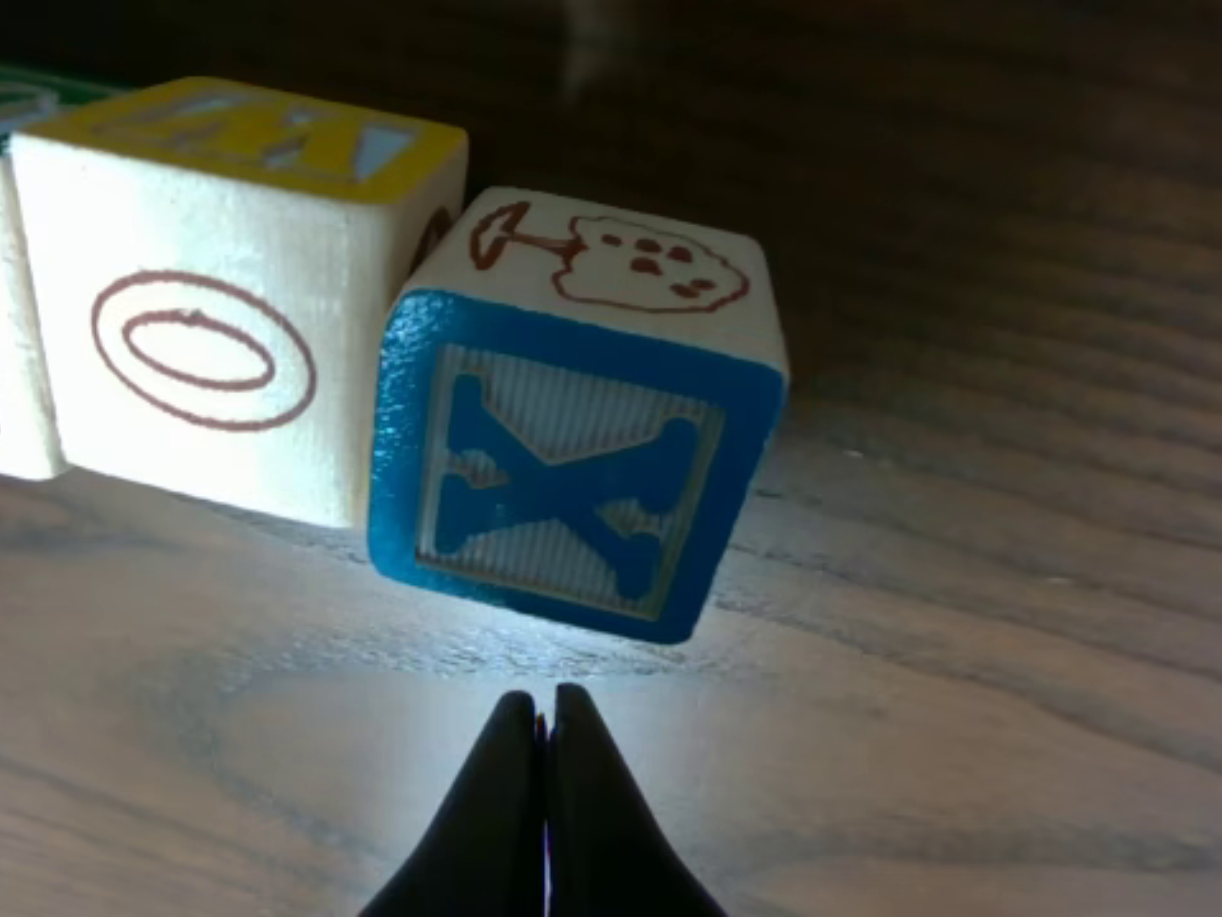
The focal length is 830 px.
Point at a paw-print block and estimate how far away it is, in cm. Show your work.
Location: (584, 355)
Edges: (383, 363), (760, 454)
Span in the image = sqrt((760 - 383)**2 + (454 - 363)**2) = 388 px
True span ~ 2.9 cm
Depth = focal length * true span / span in the image = 830 * 2.9 / 388 = 6.2 cm
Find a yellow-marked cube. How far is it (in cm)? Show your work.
Location: (240, 207)
Edges: (29, 244), (382, 325)
Span in the image = sqrt((382 - 29)**2 + (325 - 244)**2) = 362 px
True span ~ 2.7 cm
Depth = focal length * true span / span in the image = 830 * 2.7 / 362 = 6.2 cm
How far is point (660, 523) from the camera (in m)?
0.07
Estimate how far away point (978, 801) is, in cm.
11.9
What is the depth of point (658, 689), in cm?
11.8
